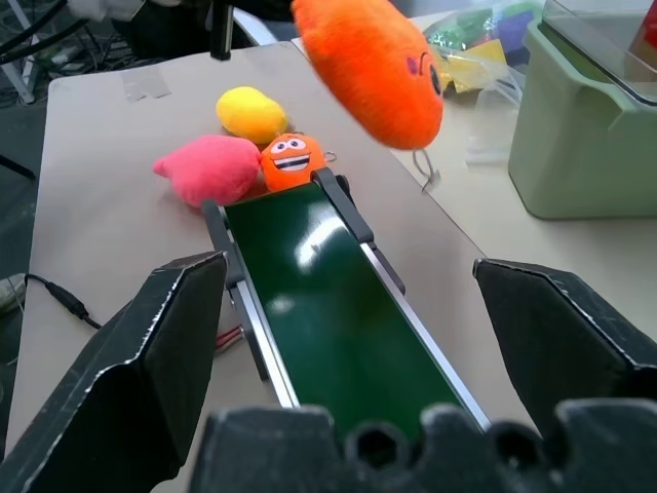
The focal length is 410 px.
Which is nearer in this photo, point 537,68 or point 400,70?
point 400,70

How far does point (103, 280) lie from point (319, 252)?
198 millimetres

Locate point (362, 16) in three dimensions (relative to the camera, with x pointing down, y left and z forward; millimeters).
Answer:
(-116, -21, 204)

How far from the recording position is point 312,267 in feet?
0.932

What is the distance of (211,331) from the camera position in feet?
0.289

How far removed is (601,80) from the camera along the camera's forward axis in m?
0.291

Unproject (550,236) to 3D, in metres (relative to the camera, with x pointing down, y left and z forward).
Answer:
(-0.008, -0.218, 0.382)

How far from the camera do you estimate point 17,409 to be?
10.86 inches

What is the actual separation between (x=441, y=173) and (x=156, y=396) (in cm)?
43.6

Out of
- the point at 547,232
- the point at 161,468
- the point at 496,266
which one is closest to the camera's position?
the point at 161,468

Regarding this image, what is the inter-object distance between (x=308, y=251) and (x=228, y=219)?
73 millimetres

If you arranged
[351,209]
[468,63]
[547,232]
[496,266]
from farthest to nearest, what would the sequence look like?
1. [468,63]
2. [547,232]
3. [351,209]
4. [496,266]

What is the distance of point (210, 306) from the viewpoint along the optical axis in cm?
8.7

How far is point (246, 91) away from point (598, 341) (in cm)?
48.8

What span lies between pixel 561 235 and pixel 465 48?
11.76 inches

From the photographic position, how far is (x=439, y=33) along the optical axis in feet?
1.874

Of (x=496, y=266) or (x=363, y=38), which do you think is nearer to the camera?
(x=496, y=266)

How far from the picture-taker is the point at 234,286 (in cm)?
28.0

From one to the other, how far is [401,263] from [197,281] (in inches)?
11.74

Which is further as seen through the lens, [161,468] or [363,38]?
[363,38]

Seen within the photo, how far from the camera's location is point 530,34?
353 mm

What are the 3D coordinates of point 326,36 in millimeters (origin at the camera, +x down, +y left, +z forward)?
(-105, -3, 203)

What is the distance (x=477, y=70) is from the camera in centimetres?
51.6
